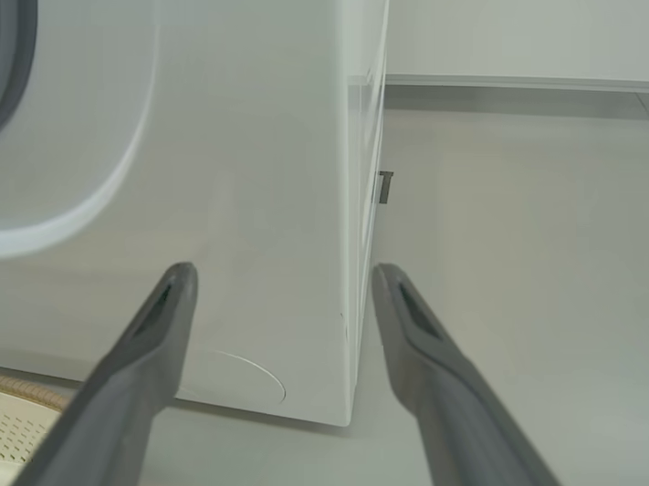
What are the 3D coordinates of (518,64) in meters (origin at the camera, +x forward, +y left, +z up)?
(0.742, -0.306, 0.284)

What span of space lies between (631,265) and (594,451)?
25.0 centimetres

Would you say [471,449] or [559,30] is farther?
[559,30]

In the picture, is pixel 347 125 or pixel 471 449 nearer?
pixel 471 449

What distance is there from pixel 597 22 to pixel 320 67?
0.69 meters

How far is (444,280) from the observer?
55.0 cm

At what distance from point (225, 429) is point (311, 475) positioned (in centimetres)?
8.8

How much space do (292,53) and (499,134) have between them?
26.85 inches

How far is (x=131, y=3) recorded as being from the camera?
0.554ft

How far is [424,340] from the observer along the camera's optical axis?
84 millimetres

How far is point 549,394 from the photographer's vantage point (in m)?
0.45

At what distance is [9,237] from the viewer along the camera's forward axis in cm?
28.1

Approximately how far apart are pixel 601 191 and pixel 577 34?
0.24 metres

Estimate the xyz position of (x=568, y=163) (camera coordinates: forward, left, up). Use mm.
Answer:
(707, -358, 118)

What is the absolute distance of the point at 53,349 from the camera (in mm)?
371

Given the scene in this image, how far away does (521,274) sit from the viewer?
556 mm

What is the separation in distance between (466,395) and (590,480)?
0.41 meters

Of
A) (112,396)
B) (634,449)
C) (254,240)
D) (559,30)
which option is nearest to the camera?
(112,396)

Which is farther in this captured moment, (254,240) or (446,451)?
(254,240)

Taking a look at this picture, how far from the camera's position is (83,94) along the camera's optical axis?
0.20 metres

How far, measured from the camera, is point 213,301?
282mm

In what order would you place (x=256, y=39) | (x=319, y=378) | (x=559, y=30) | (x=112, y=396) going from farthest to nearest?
(x=559, y=30)
(x=319, y=378)
(x=256, y=39)
(x=112, y=396)

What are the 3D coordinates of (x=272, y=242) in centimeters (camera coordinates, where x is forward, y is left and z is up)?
(23.7, 2.7, 0.1)
